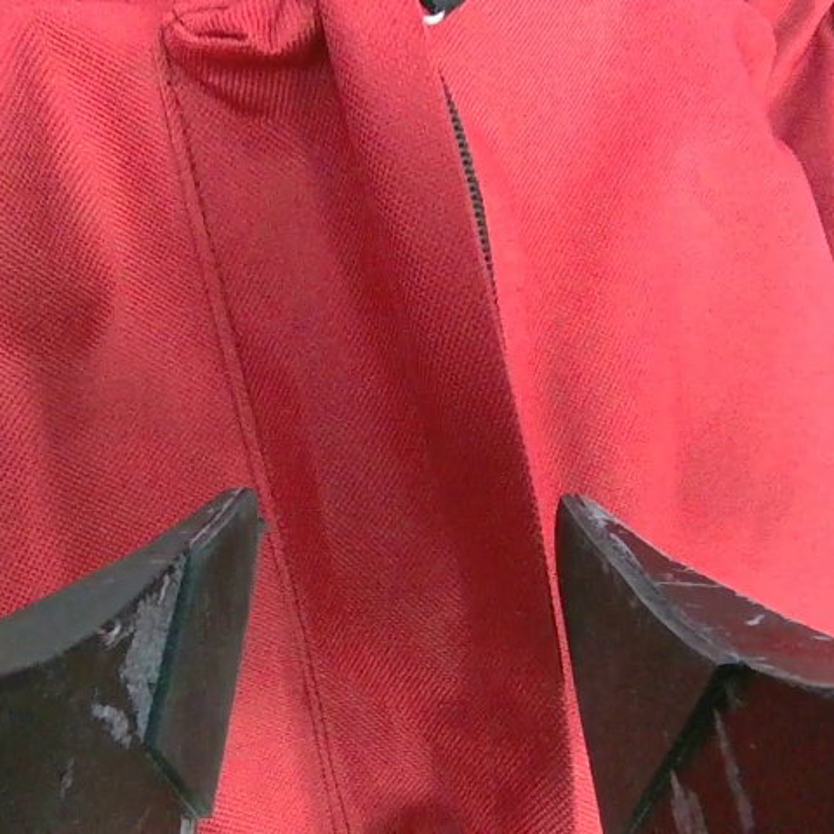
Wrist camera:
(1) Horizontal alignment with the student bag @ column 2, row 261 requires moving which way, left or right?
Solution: Left.
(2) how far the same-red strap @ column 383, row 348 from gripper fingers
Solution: 3.5cm.
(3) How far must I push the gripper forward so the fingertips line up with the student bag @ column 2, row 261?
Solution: 3.1cm.
